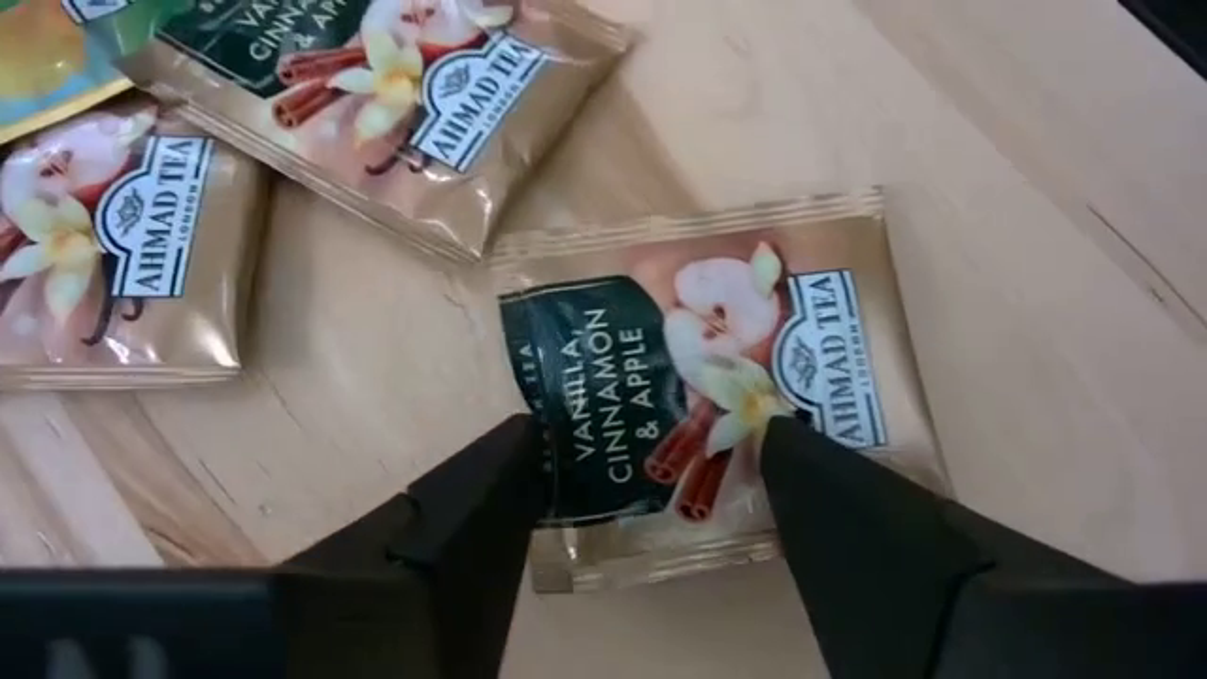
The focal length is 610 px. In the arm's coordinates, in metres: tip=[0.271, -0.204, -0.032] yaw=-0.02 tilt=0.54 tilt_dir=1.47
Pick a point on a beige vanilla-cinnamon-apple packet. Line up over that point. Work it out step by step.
Beige vanilla-cinnamon-apple packet: pixel (708, 380)
Where the gripper would land: (664, 451)
Gap right in the image: about 0.007 m
Gap up in the image: about 0.012 m
Image right, in the arm's axes = (cos(yaw), sin(yaw)) = (cos(-0.02), sin(-0.02)) = (1.000, -0.020)
Image up, in the arm's axes = (-sin(yaw), cos(yaw)) = (0.020, 1.000)
Move = gap right * image right + gap up * image up = 0.007 * (1.000, -0.020) + 0.012 * (0.020, 1.000) = (0.007, 0.012) m
New position = tip + move = (0.271, -0.204) + (0.007, 0.012) = (0.278, -0.192) m
Length of the move = sqrt(0.007^2 + 0.012^2) = 0.014 m
Lined up before moving (within 0.02 m)? 0.014 < 0.02, so yes
